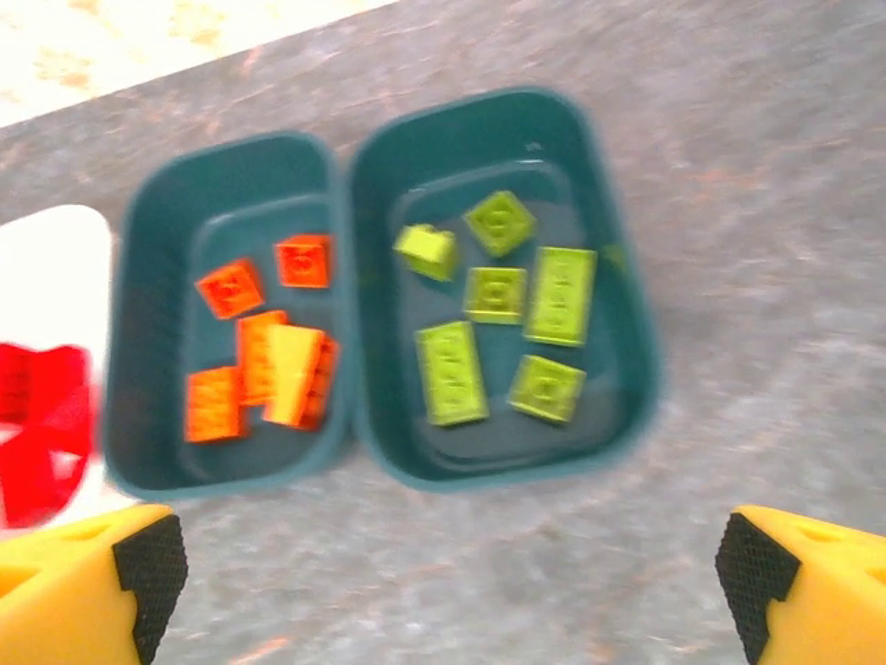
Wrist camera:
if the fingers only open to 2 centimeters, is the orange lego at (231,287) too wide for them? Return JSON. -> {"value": true}
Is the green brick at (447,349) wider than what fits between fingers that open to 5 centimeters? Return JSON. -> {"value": false}
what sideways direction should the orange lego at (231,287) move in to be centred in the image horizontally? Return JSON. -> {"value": "right"}
